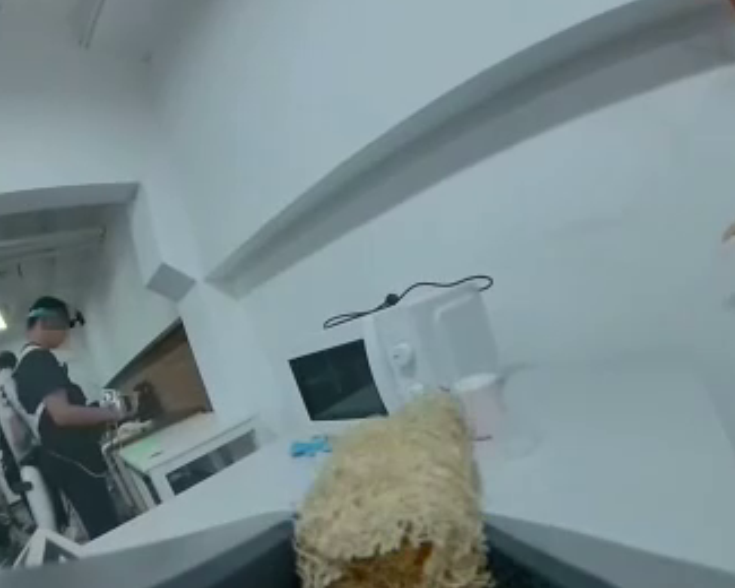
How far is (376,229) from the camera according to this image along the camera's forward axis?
3.796 feet

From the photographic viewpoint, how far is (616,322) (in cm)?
72.2

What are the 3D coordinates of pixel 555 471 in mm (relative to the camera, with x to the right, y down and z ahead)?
(232, 213, 348)

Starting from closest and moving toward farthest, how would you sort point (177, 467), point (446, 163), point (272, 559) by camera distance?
point (272, 559), point (446, 163), point (177, 467)

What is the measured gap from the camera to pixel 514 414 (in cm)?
56.5

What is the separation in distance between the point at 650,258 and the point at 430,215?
604 millimetres

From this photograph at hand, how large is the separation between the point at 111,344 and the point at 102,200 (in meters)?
2.696

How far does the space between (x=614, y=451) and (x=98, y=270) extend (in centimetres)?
454.7

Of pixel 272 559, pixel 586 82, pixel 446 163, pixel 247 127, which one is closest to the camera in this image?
pixel 272 559

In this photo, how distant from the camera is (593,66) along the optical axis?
66.6 centimetres

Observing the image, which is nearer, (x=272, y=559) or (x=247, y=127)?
(x=272, y=559)

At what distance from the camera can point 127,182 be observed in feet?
5.243

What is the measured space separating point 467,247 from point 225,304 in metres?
1.294

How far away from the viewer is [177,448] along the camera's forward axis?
1221mm

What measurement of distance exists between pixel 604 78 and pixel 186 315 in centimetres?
204.4

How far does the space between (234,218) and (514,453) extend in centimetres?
139.3

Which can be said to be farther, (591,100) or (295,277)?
(295,277)

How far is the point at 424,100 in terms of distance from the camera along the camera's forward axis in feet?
2.731

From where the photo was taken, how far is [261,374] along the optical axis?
67.21 inches

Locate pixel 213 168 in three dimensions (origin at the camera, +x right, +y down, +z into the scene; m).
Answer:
(-0.702, -0.590, 1.487)

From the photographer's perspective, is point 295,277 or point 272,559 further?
point 295,277

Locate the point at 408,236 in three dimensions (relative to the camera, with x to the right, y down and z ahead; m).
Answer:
(0.129, -0.185, 1.083)

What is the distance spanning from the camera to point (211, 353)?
169.1 centimetres
